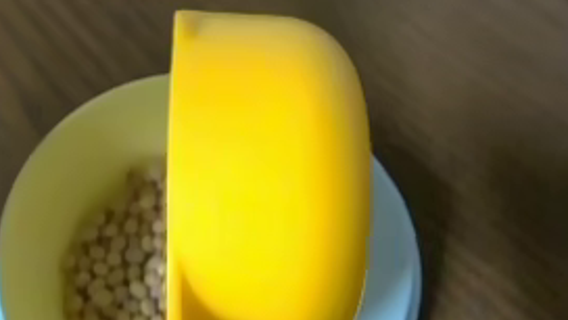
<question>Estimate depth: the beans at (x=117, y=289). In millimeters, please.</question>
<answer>Roughly 238 mm.</answer>
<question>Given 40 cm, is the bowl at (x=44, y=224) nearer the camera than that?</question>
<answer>Yes</answer>
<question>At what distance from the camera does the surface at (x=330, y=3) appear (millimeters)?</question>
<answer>I'd say 343 mm.</answer>
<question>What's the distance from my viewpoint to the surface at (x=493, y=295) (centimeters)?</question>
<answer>Around 28.7 cm.</answer>
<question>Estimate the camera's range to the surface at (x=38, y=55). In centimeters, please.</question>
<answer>The depth is 33.6 cm.</answer>
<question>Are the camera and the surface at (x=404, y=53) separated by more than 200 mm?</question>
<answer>Yes</answer>
